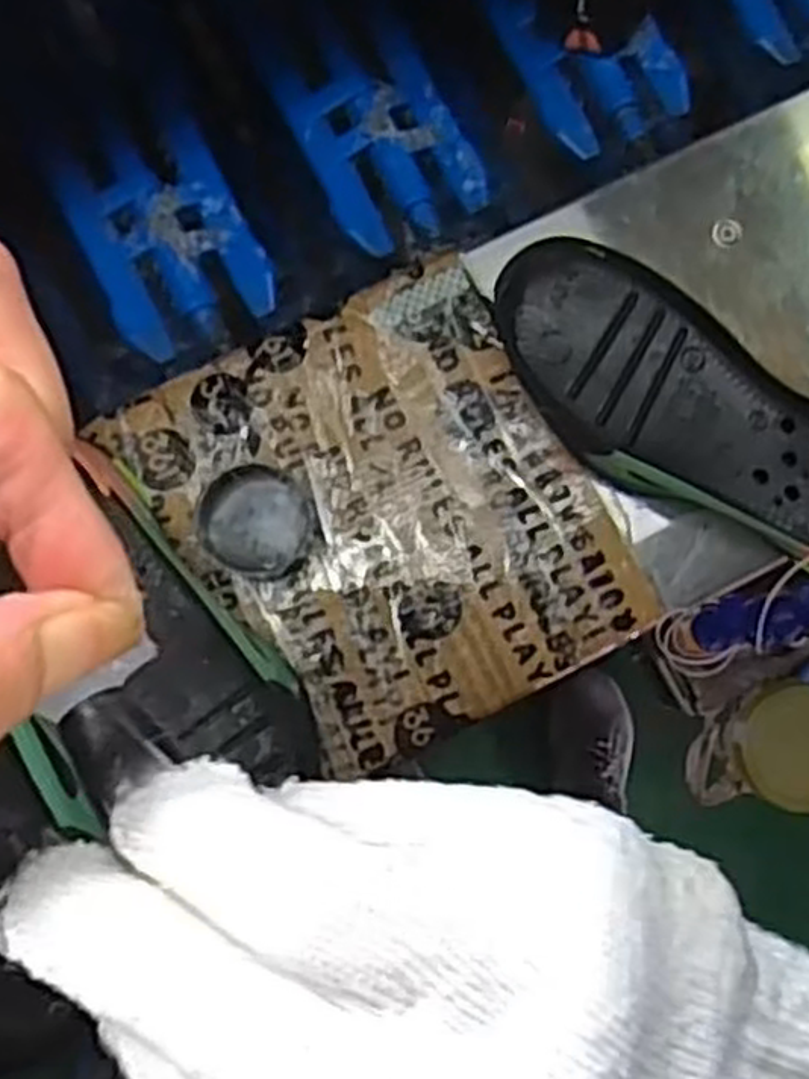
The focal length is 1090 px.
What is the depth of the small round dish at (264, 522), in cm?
59.1
